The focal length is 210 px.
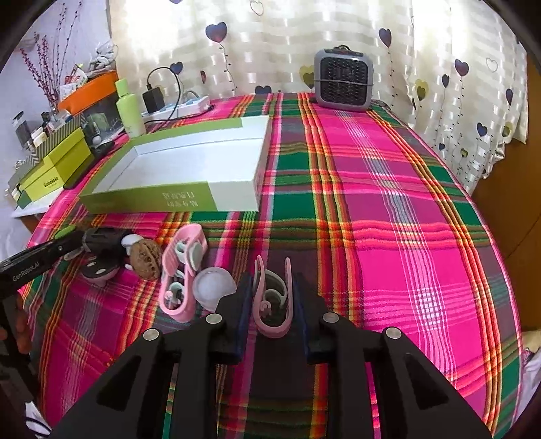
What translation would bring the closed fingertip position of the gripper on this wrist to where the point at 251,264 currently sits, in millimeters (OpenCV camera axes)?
(-14, -9, 18)

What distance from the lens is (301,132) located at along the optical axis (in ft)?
0.93

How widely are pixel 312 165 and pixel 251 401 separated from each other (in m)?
0.22

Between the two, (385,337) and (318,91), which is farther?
(318,91)

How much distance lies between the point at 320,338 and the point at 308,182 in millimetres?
160

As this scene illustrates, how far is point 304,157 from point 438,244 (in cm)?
17.5

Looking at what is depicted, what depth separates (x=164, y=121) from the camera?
42.1cm

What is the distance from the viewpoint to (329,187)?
0.639ft

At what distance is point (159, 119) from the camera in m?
0.42

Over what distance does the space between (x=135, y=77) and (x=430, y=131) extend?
976mm

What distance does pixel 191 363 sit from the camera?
5.3 cm

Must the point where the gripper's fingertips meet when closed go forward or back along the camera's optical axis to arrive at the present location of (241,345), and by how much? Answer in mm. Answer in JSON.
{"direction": "back", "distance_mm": 57}

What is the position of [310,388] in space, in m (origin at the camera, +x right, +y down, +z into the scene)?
(0.023, 0.091, 0.089)

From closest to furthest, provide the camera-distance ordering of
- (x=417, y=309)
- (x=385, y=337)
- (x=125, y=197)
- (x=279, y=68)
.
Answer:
1. (x=385, y=337)
2. (x=417, y=309)
3. (x=125, y=197)
4. (x=279, y=68)

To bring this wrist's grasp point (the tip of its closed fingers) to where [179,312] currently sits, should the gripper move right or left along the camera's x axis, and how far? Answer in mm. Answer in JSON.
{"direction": "left", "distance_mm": 55}

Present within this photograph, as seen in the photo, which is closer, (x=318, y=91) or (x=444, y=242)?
(x=444, y=242)

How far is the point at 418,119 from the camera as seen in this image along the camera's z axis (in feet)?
1.43

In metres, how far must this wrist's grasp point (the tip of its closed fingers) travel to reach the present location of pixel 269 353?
0.04

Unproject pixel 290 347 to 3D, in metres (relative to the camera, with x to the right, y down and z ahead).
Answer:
(0.013, 0.071, 0.107)

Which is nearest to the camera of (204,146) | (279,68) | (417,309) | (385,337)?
(385,337)

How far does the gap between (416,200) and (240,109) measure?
1.238 feet

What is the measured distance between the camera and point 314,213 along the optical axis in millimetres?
174

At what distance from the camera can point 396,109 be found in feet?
1.53

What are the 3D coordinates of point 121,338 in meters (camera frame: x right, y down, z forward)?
(-0.111, 0.085, 0.110)

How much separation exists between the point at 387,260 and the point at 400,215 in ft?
0.18

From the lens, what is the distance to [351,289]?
0.415 ft

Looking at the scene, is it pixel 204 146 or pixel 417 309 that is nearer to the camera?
pixel 417 309
